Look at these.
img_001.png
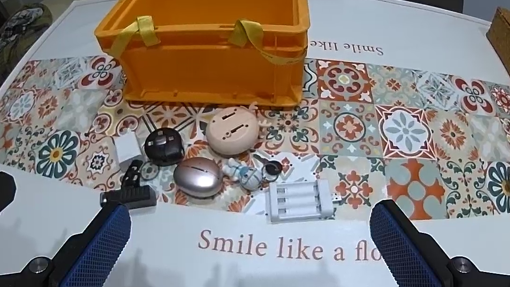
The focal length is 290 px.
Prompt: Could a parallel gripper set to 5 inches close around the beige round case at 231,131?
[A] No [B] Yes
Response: [B] Yes

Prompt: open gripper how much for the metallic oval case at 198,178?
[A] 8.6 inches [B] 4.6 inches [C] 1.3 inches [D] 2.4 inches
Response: [D] 2.4 inches

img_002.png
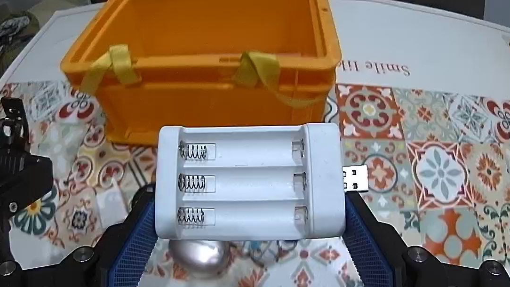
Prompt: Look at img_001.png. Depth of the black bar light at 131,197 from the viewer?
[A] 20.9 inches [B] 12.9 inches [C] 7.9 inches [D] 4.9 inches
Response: [B] 12.9 inches

